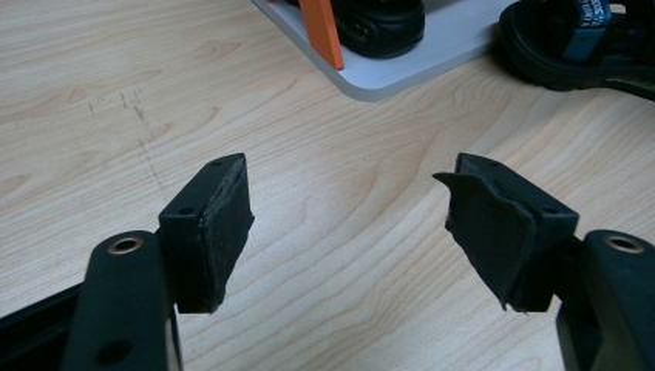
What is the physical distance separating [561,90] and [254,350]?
0.30 meters

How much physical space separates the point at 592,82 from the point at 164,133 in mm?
324

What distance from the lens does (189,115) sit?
22.5cm

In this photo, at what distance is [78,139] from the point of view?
0.674 ft

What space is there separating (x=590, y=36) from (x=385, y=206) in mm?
201

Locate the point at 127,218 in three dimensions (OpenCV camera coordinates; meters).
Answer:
(-0.107, 0.018, 0.179)

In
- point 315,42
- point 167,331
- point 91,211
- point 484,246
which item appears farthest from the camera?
point 315,42

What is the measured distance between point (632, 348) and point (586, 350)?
18 millimetres

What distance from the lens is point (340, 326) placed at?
0.516ft

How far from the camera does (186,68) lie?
25.1 centimetres

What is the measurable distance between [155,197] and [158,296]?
0.15m

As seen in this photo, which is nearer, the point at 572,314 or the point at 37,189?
the point at 572,314

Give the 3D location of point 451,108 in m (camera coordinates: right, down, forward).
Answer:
(0.094, -0.057, 0.249)

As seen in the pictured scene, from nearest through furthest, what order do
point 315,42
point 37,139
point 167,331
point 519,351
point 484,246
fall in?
point 167,331
point 484,246
point 519,351
point 37,139
point 315,42

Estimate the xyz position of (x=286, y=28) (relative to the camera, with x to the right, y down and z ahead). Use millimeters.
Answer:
(-33, -132, 282)

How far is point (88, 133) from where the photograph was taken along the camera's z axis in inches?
8.22

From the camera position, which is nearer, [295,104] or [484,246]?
[484,246]

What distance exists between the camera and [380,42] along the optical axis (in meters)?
0.25

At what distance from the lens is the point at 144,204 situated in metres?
0.18

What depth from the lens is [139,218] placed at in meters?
0.18

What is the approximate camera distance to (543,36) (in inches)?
10.30

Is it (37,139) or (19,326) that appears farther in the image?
(37,139)

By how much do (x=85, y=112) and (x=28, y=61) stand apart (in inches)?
2.97
